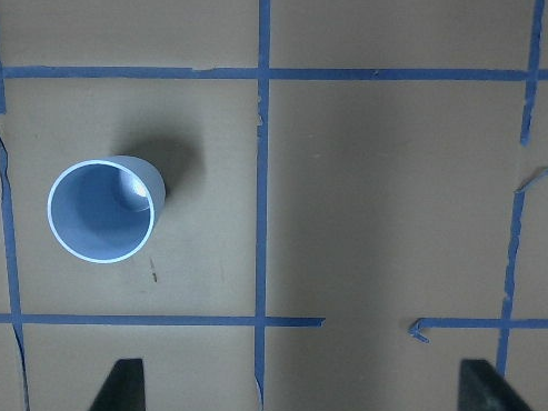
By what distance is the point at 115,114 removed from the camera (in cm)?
46.2

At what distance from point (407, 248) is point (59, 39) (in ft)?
1.221

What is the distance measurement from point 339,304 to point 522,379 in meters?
0.203

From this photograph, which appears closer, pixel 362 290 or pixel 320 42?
pixel 320 42

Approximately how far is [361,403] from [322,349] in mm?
73

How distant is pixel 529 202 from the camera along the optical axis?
488 millimetres

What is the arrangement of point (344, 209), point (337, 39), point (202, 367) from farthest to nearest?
point (202, 367) > point (344, 209) > point (337, 39)

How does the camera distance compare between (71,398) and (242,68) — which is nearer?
(242,68)

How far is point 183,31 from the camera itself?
44.6 centimetres

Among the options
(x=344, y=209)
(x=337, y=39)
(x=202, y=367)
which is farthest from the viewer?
(x=202, y=367)

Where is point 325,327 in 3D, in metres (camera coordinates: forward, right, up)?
(0.513, 0.050, -0.120)

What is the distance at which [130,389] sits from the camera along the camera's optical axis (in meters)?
0.132

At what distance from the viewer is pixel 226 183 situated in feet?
1.570

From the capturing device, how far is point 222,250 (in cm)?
49.3

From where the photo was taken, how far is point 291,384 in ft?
1.728

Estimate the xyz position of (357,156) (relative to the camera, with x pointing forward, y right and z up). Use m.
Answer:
(0.475, 0.077, 0.046)

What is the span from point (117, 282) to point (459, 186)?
0.339 m

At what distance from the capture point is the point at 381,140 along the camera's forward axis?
47.2 centimetres

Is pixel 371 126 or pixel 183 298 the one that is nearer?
pixel 371 126

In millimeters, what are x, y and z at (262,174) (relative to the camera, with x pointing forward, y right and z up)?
(477, -10, 28)

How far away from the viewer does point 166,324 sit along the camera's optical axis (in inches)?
20.07

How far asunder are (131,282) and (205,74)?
212mm

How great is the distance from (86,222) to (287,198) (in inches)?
7.10
